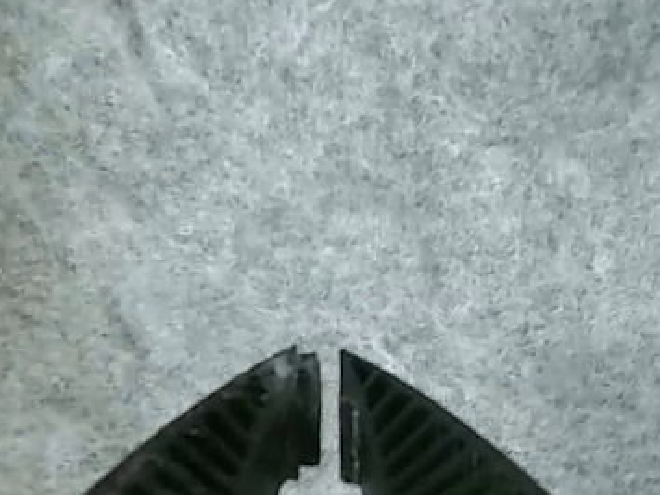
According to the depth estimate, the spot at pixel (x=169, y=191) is 0.181 m from the camera.
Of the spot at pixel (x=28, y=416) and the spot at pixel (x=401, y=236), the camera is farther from the spot at pixel (x=28, y=416).
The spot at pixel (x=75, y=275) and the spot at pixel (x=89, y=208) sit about 0.017 m from each other.
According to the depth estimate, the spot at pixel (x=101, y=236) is 0.187 m from the camera.
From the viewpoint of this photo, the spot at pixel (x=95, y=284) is 0.193 m away.
